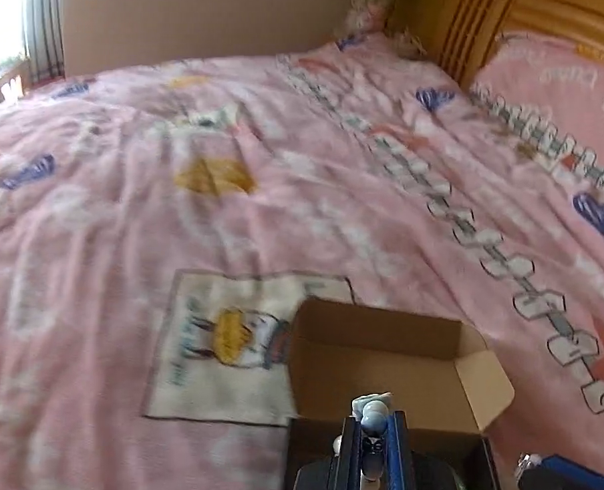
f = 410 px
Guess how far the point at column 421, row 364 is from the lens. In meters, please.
Approximately 0.342m.

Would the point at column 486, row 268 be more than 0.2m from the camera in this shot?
yes

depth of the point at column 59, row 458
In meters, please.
I'd estimate 0.248m.

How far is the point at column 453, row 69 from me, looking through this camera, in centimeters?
It's about 132.2cm away.

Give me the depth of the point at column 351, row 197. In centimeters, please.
I'd say 55.7cm.

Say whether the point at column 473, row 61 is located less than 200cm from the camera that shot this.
yes

